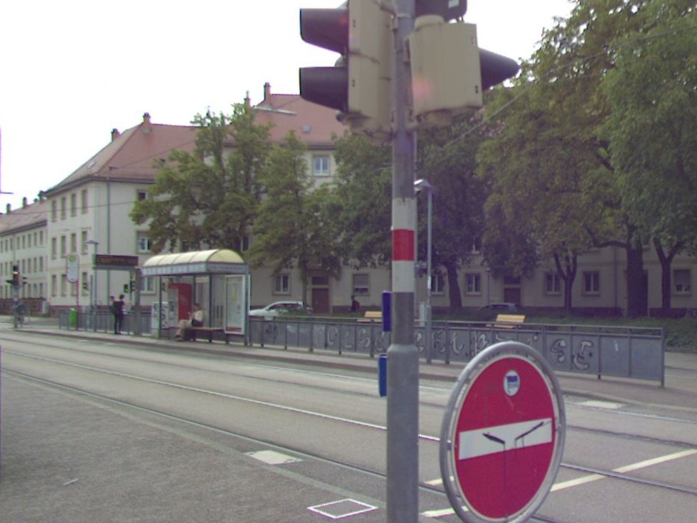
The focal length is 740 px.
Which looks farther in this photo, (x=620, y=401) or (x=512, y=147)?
(x=512, y=147)

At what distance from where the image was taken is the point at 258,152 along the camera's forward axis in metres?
54.1

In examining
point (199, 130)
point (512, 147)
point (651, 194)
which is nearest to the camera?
point (651, 194)

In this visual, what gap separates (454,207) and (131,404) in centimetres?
2748

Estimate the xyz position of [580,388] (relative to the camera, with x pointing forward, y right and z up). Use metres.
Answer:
(10.70, 3.48, -1.86)

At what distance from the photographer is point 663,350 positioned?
11458 mm

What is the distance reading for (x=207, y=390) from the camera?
12171 millimetres

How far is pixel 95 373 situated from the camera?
51.0ft

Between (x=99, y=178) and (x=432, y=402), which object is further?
(x=99, y=178)

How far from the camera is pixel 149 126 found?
6376cm

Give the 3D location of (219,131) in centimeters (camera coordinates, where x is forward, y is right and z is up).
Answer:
(5422, -868, 874)

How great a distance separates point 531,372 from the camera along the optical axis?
13028 millimetres

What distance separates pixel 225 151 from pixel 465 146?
3019cm

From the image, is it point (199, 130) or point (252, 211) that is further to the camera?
point (199, 130)

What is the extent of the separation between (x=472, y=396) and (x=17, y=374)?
29.8 feet

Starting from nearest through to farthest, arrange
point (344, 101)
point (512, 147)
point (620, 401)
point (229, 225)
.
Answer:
point (344, 101)
point (620, 401)
point (512, 147)
point (229, 225)

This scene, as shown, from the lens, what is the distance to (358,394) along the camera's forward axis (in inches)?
445

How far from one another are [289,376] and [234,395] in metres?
2.78

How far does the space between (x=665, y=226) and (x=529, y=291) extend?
1344 inches

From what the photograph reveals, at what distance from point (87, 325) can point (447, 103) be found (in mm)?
36250

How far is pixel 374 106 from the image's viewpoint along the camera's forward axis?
3486 mm

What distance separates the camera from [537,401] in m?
10.0

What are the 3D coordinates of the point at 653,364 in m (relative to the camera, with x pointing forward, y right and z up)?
(11.62, 5.06, -1.67)
